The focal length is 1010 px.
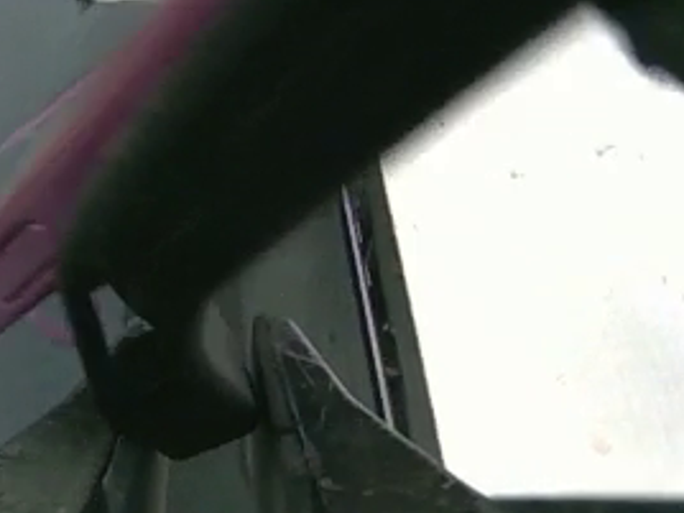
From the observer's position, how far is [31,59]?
0.655m

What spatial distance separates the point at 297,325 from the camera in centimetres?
50.9

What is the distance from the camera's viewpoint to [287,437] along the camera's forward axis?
9.7cm

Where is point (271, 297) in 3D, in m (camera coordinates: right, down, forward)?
(-0.037, 0.021, 0.519)

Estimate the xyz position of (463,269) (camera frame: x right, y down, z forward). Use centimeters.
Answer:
(5.6, 0.6, 48.7)

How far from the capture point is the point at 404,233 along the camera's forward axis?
19.89 inches

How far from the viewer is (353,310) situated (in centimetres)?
50.0

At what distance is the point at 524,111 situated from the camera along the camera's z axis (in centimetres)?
50.4

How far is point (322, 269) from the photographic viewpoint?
51.4cm

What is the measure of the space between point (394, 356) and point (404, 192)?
0.277ft

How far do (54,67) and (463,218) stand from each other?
1.007 feet

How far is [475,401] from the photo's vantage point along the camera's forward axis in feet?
1.515

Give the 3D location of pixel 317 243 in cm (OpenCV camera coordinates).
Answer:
(-1.4, -0.7, 52.1)

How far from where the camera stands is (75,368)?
551 mm
